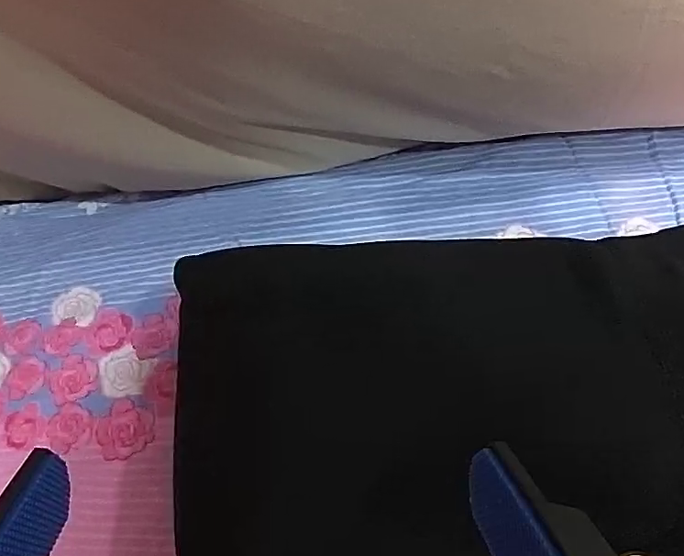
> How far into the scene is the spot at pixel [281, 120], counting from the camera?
34.1 cm.
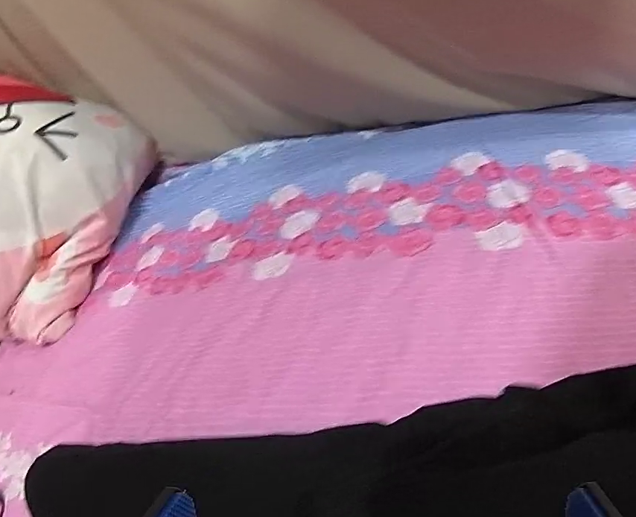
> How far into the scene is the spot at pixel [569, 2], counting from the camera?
29.1 cm.
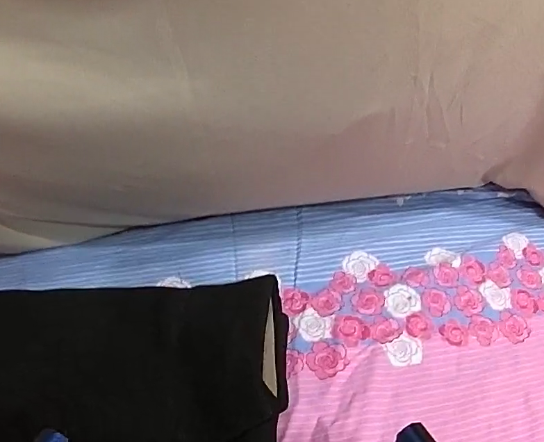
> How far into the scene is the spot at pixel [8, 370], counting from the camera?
29.0 cm.
